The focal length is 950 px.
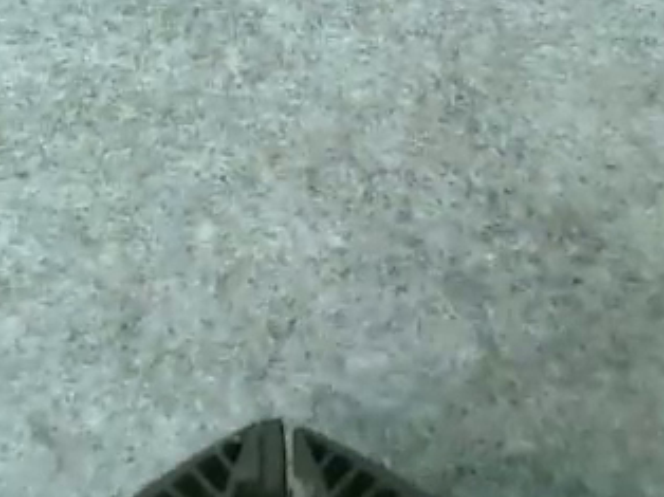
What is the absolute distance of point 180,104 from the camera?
0.20 meters

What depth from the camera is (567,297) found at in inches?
7.04

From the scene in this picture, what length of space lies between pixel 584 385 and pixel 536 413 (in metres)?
0.01

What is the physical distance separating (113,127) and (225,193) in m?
0.03

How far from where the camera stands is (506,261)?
182mm

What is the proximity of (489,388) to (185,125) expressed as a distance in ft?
0.27

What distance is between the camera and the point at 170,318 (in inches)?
6.92

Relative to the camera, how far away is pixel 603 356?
17.3 centimetres

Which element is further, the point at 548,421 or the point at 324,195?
the point at 324,195

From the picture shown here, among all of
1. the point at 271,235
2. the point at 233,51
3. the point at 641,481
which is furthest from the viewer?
the point at 233,51

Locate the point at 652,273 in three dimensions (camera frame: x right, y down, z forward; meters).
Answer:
(0.061, 0.005, 0.181)

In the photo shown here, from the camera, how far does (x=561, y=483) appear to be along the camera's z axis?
16.2cm

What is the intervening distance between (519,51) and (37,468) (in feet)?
0.42

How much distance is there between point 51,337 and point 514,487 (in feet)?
0.28

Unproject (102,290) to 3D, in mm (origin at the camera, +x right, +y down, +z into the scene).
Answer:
(-43, 8, 178)

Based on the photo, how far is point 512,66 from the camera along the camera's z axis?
204 mm

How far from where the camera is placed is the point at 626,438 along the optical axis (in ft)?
0.55

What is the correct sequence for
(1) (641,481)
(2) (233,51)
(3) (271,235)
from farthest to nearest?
(2) (233,51) → (3) (271,235) → (1) (641,481)

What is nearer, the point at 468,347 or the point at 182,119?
the point at 468,347

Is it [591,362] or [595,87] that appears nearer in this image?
[591,362]

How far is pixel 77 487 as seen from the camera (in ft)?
0.53

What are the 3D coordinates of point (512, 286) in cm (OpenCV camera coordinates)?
(3.4, 0.7, 18.0)
